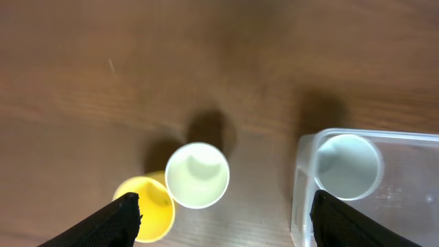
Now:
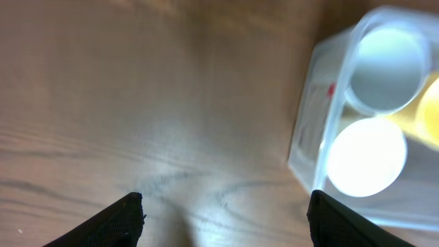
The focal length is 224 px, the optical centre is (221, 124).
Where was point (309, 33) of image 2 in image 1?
[292, 132]
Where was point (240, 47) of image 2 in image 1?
[238, 149]
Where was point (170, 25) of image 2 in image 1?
[185, 139]
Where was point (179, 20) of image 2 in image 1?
[191, 135]
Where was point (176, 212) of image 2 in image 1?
out of view
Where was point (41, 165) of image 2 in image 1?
out of view
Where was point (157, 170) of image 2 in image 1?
out of view
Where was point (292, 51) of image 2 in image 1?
[280, 146]
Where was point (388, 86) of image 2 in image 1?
[356, 176]
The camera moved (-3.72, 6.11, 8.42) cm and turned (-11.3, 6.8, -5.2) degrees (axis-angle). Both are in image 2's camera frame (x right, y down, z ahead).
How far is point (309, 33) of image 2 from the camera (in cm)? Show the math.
Match in image 1: (292, 132)
Lens distortion: small
Corrected for the turn = (292, 132) rotated by (11.3, -6.8, 5.2) degrees = (265, 93)
Disparity in y = 93 − 33 = 60 px
Pixels from centre = 93 − 124 = -31 px
Depth = (focal length × move down − pixels from centre × move ahead) / disparity = (224 × 6.11 − (-31) × 8.42) / 60 = (1368.64 − (-261.02)) / 60 = 1629.66 / 60 = 27.2 cm
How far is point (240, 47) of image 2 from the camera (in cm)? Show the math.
Match in image 1: (238, 149)
Lens distortion: small
Corrected for the turn = (238, 149) rotated by (11.3, -6.8, 5.2) degrees = (211, 105)
Disparity in y = 105 − 47 = 58 px
Pixels from centre = 105 − 124 = -19 px
Depth = (focal length × move down − pixels from centre × move ahead) / disparity = (224 × 6.11 − (-19) × 8.42) / 58 = (1368.64 − (-159.98)) / 58 = 1528.62 / 58 = 26.4 cm
